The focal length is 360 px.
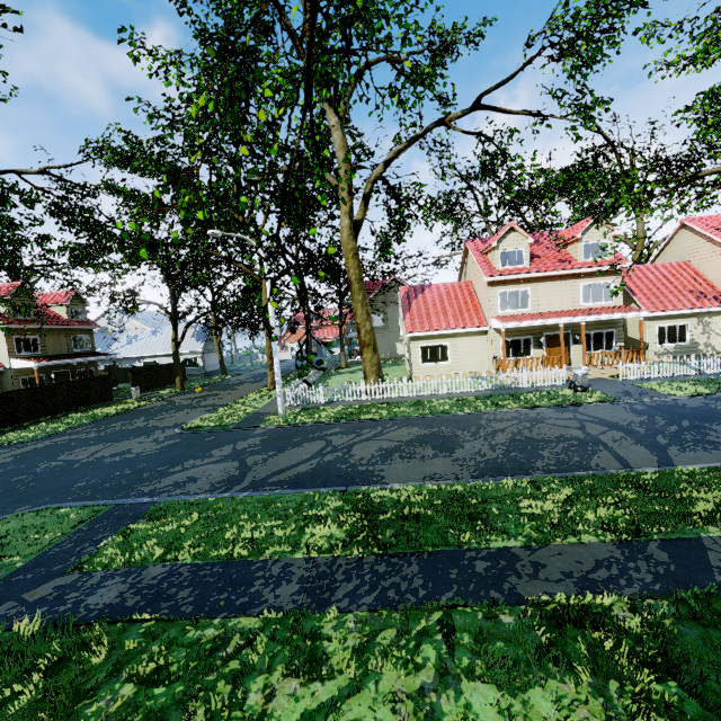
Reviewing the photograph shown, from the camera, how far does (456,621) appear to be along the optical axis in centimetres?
457

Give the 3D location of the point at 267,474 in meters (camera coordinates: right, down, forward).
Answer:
(-2.69, 3.31, 10.42)

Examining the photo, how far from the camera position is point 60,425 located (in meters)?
20.2

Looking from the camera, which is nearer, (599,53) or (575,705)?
(575,705)

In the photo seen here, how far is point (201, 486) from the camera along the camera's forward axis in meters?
10.0

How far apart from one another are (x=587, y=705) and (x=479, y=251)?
24329 millimetres

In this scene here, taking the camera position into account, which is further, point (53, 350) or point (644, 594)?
point (53, 350)

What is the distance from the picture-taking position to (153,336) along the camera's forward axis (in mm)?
45438

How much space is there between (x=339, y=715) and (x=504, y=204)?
58454 mm

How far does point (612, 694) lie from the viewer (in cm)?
349

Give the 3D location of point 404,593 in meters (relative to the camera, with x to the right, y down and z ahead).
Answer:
(0.63, 3.32, 5.14)

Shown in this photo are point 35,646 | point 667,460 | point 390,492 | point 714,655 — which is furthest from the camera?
point 667,460

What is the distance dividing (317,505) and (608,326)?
2230 cm

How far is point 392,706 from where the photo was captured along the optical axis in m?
3.52

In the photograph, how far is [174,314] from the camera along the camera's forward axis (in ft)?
104

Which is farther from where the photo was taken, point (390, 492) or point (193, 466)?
point (193, 466)

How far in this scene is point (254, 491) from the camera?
30.7 ft

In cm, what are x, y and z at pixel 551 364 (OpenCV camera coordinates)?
(1204, 25, 2273)

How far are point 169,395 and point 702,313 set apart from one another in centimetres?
3827

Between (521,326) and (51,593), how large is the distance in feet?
69.9

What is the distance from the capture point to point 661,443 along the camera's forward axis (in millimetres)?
10258

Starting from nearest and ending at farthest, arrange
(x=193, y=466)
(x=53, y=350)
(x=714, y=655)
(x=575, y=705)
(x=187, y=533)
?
(x=575, y=705)
(x=714, y=655)
(x=187, y=533)
(x=193, y=466)
(x=53, y=350)

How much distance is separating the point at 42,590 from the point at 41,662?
76.6 inches
